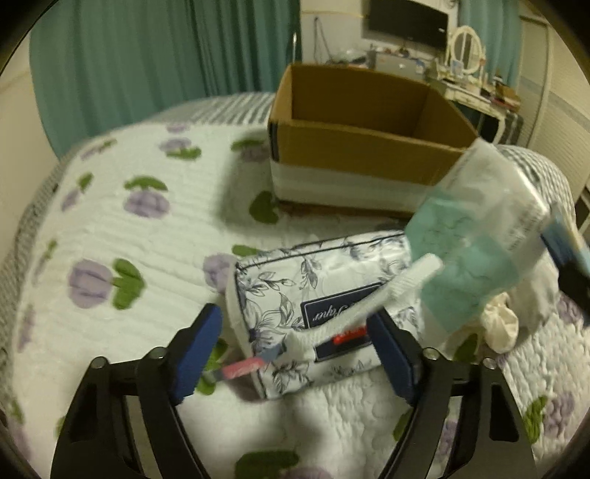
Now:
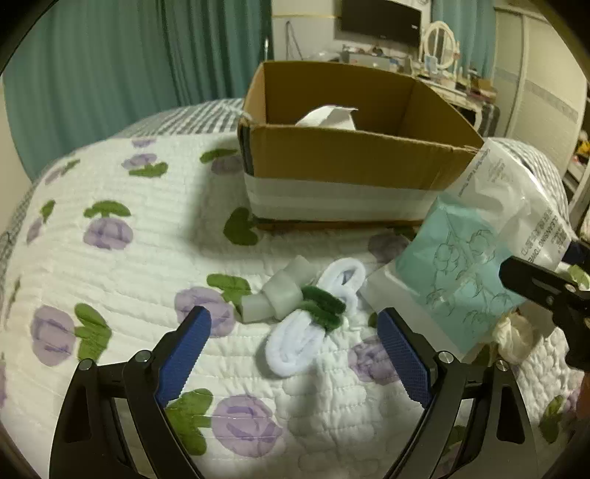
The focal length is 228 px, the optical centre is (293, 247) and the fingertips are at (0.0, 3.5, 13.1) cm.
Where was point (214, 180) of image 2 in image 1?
[242, 166]
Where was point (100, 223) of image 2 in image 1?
[139, 195]
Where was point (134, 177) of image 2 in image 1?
[171, 158]
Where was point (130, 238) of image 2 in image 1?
[166, 209]
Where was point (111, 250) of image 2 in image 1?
[149, 217]
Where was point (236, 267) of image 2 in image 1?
[258, 241]
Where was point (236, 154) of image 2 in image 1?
[263, 145]
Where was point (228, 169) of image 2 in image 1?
[255, 158]
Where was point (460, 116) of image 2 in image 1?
[466, 122]
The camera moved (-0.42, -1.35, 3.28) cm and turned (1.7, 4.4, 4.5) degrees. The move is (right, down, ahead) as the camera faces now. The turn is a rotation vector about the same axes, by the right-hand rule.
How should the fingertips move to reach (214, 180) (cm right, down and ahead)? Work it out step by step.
Match in image 1: (242, 166)
Lens distortion: small
Corrected for the turn = (242, 166) rotated by (-1.7, -4.4, -4.5) degrees = (218, 177)
Parallax in x = 218 - 214 = 4 px, too small to triangulate
Estimated depth: about 23.5 cm
Right of the camera: about -8.8 cm
Down from the camera: about -7.5 cm
From the fingertips = (right, down, depth) - fingertips = (-8.8, -7.5, 23.5) - (0.0, 3.5, 13.1) = (-8.8, -11.0, 10.4) cm
Between the fingers? no
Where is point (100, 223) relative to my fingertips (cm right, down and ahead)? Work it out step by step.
Match in image 1: (139, 195)
Lens distortion: too large to triangulate
Estimated depth: about 14.7 cm
Right of the camera: about -17.2 cm
Down from the camera: about -2.2 cm
From the fingertips = (right, down, depth) - fingertips = (-17.2, -2.2, 14.7) - (0.0, 3.5, 13.1) = (-17.2, -5.7, 1.6) cm
Between the fingers? no
